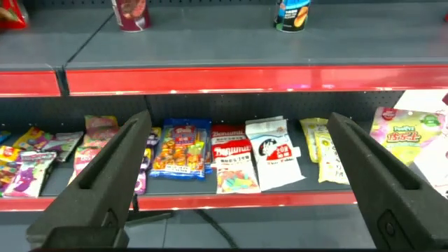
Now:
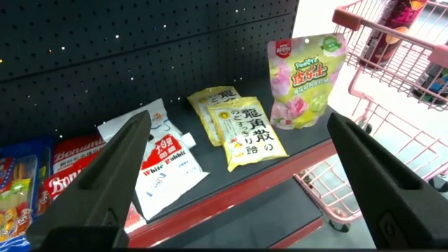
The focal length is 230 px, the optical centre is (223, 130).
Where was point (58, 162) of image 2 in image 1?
[215, 137]
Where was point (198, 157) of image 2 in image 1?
[300, 165]
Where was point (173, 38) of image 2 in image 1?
hidden
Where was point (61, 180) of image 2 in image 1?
[221, 149]
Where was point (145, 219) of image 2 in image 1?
[261, 189]
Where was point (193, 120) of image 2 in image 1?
[300, 138]
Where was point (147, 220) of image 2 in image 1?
[261, 190]
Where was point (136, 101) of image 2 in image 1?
[267, 113]
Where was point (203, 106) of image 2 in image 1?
[311, 131]
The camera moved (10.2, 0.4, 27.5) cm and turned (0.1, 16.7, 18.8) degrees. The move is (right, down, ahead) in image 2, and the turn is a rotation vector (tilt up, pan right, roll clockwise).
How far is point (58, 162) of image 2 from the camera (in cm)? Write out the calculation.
Match in image 1: (215, 137)
Lens distortion: small
Without the rotation = (215, 137) rotated by (-0.1, -16.7, -18.8) degrees = (149, 151)
Disparity in x = 149 - 58 = 91 px
Pixels from centre = 149 - 223 = -74 px
Depth = (focal length · move right - pixels from centre · move ahead) / disparity = (230 · 10.2 - (-74) · 27.5) / 91 = (2346 - (-2035)) / 91 = 4381 / 91 = 48.1 cm
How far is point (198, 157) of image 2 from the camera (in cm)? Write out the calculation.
Match in image 1: (300, 165)
Lens distortion: small
Without the rotation = (300, 165) rotated by (-0.1, -16.7, -18.8) degrees = (238, 149)
Disparity in x = 238 - 198 = 40 px
Pixels from centre = 238 - 223 = 15 px
Depth = (focal length · move right - pixels from centre · move ahead) / disparity = (230 · 10.2 - 15 · 27.5) / 40 = (2346 - 412.5) / 40 = 1933.5 / 40 = 48.3 cm
